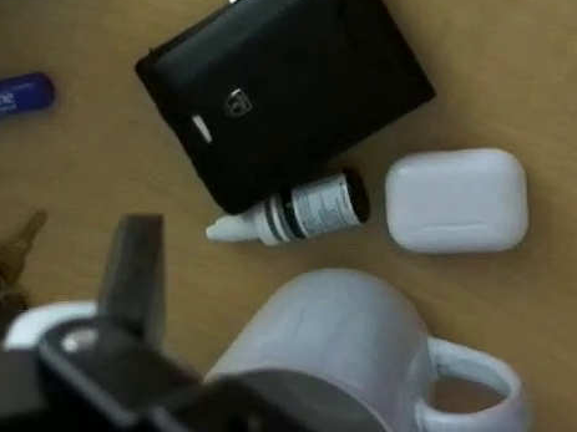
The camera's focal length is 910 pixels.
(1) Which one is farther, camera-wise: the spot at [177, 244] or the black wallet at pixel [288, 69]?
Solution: The spot at [177, 244].
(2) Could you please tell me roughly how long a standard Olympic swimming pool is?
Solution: 50 metres
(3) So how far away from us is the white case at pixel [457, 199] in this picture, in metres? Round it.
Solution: Around 0.39 meters.
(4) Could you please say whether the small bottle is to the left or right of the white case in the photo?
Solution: The small bottle is to the left of the white case.
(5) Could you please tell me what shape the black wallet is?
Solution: The black wallet is roughly rectangular.
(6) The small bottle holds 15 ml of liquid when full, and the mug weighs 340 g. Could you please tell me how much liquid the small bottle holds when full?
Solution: 15 ml
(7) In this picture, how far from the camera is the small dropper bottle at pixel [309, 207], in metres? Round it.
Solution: Around 0.41 meters.
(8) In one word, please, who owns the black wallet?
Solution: Unknown
